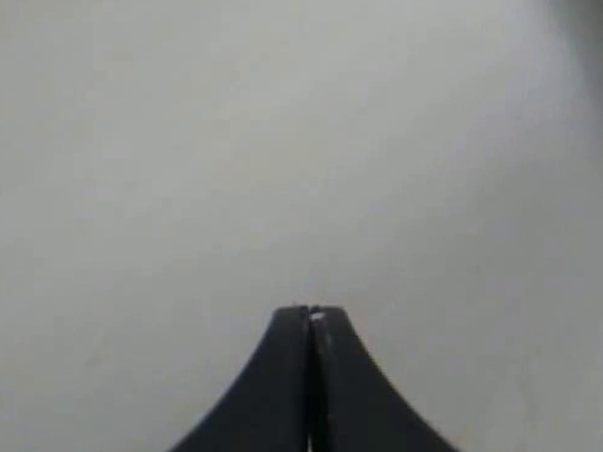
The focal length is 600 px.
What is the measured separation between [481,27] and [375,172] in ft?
0.30

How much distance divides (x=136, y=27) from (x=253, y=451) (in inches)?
11.54

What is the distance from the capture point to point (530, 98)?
0.28 metres

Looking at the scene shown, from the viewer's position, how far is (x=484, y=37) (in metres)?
0.29

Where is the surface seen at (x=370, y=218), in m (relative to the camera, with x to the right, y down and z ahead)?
(0.032, -0.003, 0.275)

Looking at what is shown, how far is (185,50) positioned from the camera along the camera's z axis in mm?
312

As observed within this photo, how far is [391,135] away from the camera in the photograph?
285mm

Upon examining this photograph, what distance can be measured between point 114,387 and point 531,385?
0.18m

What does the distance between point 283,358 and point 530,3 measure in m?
0.27

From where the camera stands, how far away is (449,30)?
0.976 feet

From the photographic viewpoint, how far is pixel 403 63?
0.29m

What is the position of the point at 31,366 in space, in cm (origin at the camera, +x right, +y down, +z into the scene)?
(-12.1, 6.3, 27.7)

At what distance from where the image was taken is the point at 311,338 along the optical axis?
0.333 ft

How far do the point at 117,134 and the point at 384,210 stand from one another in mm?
139

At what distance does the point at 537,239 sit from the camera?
0.873 ft

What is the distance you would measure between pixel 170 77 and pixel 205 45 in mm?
25

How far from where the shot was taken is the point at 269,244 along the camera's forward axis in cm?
27.8

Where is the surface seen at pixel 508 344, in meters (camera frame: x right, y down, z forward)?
(0.086, 0.049, 0.255)
